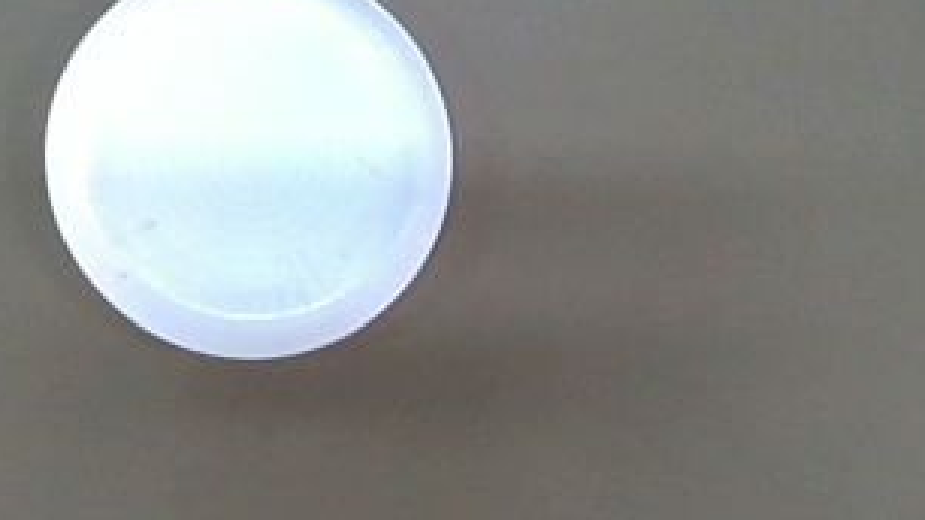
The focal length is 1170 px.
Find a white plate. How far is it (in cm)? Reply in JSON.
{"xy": [249, 149], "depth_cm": 53.8}
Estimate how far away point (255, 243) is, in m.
0.546
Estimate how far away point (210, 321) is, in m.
0.548
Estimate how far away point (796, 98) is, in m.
0.534
